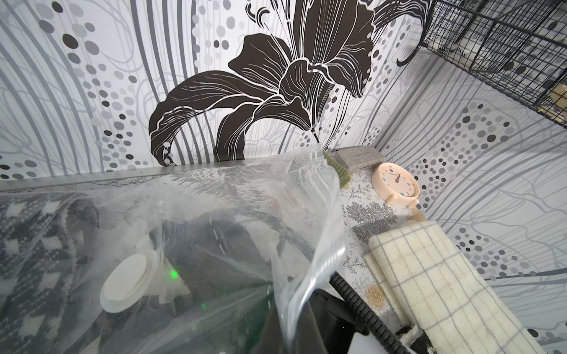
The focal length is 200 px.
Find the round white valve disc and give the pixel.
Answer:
[128, 282]

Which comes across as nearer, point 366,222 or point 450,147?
point 366,222

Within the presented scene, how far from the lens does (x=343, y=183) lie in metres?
0.467

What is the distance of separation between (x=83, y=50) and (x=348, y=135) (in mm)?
588

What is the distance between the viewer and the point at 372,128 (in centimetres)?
65.0

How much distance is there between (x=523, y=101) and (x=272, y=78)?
44.1cm

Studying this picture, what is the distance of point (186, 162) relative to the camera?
46.2 cm

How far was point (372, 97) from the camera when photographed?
55.4cm

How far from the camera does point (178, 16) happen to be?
0.288 metres

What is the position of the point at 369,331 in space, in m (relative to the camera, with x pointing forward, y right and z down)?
(0.136, 0.056, 0.098)

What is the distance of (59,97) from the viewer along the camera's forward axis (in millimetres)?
300

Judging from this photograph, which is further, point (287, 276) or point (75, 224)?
point (75, 224)

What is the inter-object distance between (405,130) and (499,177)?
0.251m

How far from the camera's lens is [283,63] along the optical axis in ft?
1.293

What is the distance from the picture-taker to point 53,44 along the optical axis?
0.855 ft

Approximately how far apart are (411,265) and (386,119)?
17.10 inches

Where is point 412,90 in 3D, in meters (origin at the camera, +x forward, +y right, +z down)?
(0.577, 0.364, -0.237)
